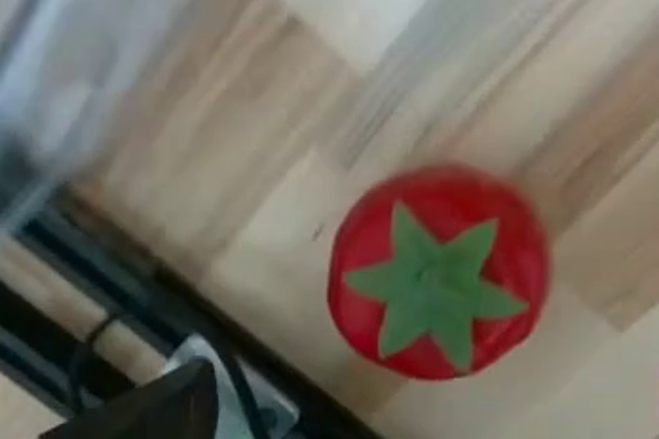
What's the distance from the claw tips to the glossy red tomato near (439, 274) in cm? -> 5.9
